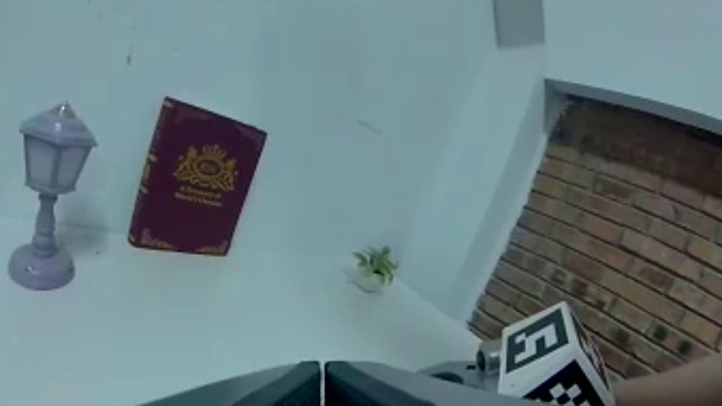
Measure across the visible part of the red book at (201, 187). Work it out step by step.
Real size ≈ 16.3 cm
Opposite edges: (143, 169), (245, 202)
Size in the image = √((245 - 143)² + (202 - 169)²) = 107 px
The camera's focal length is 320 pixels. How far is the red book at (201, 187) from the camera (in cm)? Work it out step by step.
Depth = focal length × real size / size in the image = 320 × 16.3 / 107 = 48.7 cm
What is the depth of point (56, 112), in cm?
25.5
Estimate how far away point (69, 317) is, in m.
0.27
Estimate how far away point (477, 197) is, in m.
0.83
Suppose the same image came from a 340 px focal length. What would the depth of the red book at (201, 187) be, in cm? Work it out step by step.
Depth = focal length × real size / size in the image = 340 × 16.3 / 107 = 51.8 cm
